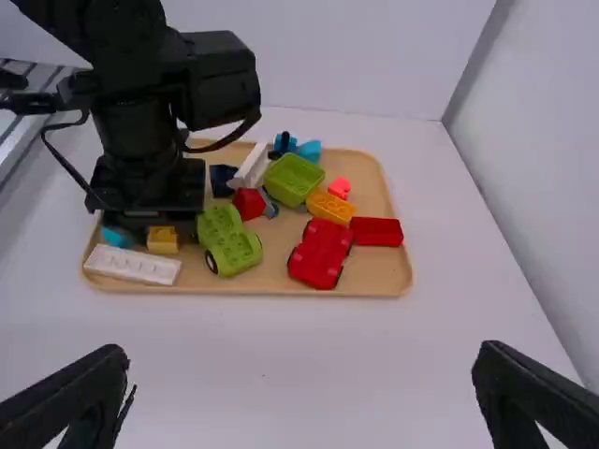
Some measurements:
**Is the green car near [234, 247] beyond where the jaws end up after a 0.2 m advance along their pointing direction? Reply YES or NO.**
YES

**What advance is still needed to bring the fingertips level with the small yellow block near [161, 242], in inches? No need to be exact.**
11 in

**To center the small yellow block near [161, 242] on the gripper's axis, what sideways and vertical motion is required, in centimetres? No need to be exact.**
left 16 cm / down 12 cm

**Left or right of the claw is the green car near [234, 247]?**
left

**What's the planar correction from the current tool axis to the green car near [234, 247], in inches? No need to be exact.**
left 3 in / down 5 in

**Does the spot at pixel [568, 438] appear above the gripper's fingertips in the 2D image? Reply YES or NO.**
NO

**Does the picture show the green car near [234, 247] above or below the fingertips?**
above

